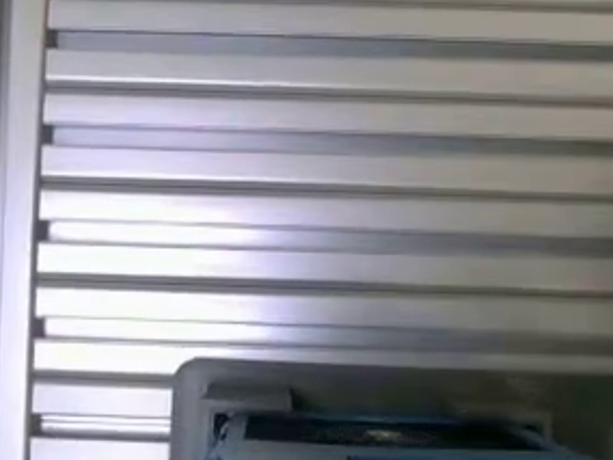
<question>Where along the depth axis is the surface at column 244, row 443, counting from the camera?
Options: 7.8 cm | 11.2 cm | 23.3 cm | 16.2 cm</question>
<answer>23.3 cm</answer>
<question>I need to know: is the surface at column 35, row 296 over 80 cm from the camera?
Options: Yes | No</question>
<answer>No</answer>
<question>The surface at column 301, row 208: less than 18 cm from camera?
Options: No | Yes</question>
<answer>No</answer>
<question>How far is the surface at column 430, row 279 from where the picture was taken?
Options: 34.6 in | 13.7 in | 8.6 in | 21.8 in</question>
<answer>13.7 in</answer>
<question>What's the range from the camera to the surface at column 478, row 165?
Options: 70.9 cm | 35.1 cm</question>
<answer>35.1 cm</answer>
